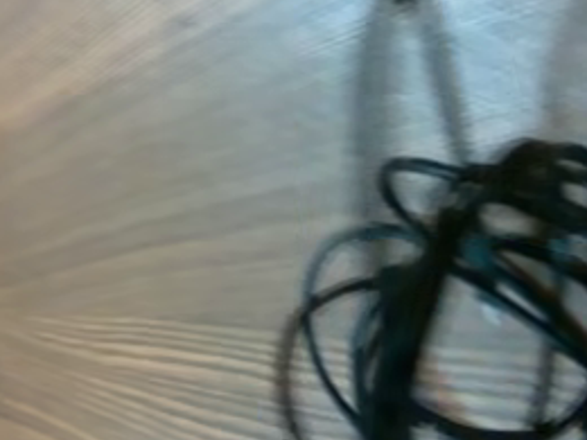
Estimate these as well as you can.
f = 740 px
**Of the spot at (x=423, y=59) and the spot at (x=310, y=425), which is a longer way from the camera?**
the spot at (x=310, y=425)

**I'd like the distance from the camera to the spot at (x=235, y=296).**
about 30.9 centimeters

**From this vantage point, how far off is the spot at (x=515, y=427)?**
about 22.3 centimeters

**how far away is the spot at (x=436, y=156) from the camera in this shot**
about 21.5 centimeters

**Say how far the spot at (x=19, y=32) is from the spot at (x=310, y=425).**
about 25.3 centimeters

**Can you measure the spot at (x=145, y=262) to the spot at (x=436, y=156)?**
about 18.5 centimeters

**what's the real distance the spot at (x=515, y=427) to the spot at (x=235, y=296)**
about 12.9 centimeters

